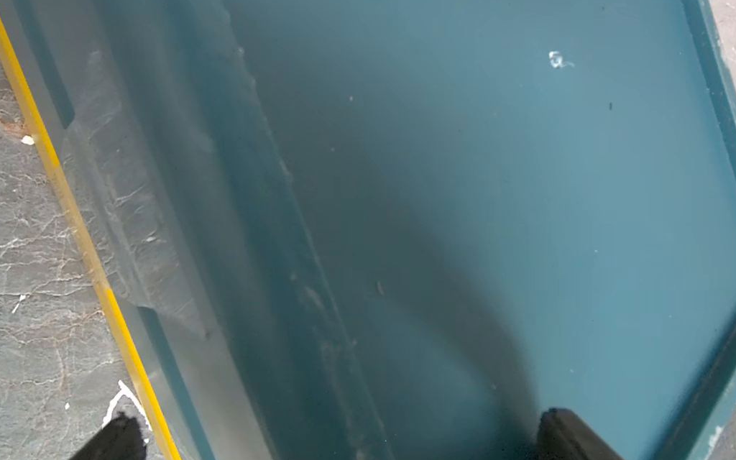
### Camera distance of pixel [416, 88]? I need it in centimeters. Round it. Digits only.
9

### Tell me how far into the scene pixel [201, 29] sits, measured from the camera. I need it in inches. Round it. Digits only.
2

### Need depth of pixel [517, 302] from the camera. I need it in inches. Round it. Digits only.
4

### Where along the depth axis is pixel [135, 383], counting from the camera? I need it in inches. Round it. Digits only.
10

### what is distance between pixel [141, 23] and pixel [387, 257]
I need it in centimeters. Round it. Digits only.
5

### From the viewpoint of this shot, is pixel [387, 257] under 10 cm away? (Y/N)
Y

